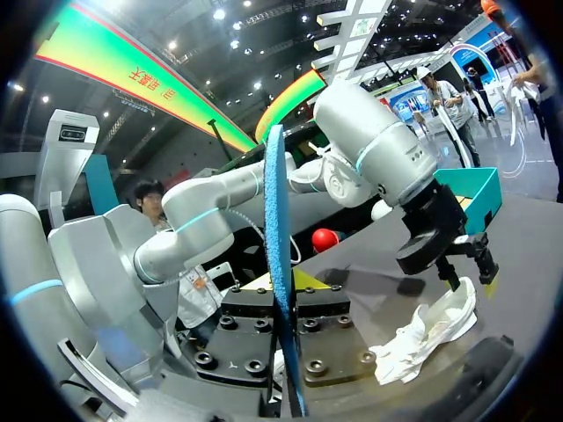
Who's closer to the camera, the spot at pixel (352, 130) or the spot at pixel (131, 170)?
spot at pixel (352, 130)
which one is more distant the spot at pixel (390, 175) or the spot at pixel (259, 243)
spot at pixel (259, 243)
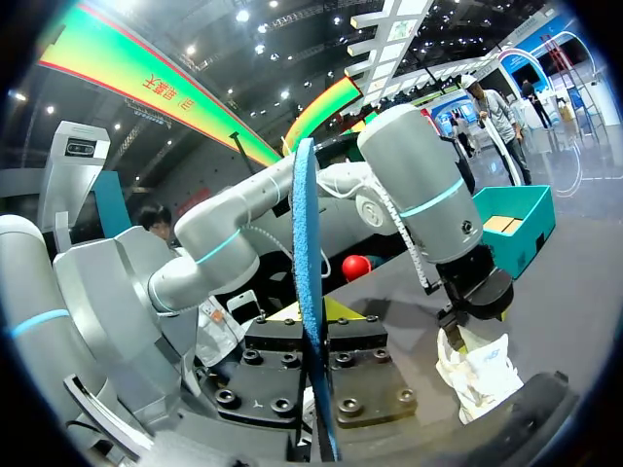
Who's closer to the camera, the spot at pixel (219, 281) or the spot at pixel (343, 222)?
spot at pixel (219, 281)
which one is more distant the spot at pixel (282, 104) or the spot at pixel (415, 194)
spot at pixel (282, 104)
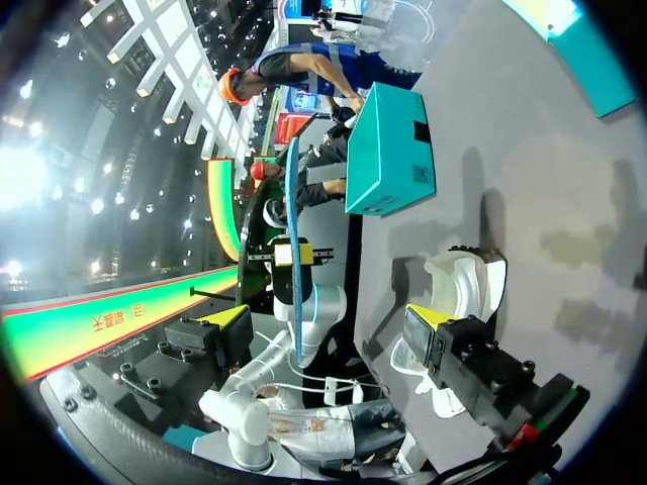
Who's closer to the camera, the spot at pixel (158, 313) or the spot at pixel (369, 253)?
spot at pixel (369, 253)
which one is more distant the spot at pixel (164, 181) or the spot at pixel (411, 168)
spot at pixel (164, 181)
